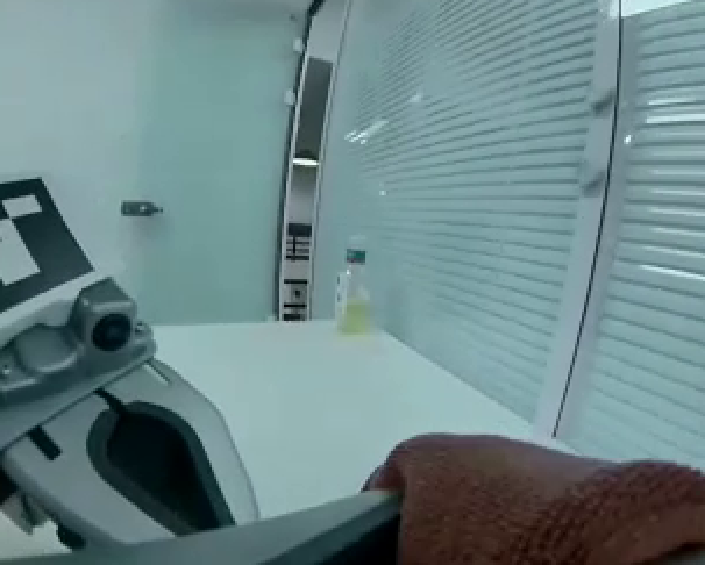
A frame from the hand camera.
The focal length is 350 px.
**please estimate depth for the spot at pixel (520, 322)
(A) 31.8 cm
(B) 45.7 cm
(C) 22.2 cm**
B

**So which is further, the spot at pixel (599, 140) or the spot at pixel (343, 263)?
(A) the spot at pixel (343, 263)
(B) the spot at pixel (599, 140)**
A

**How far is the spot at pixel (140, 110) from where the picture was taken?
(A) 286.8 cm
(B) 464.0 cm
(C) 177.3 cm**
C

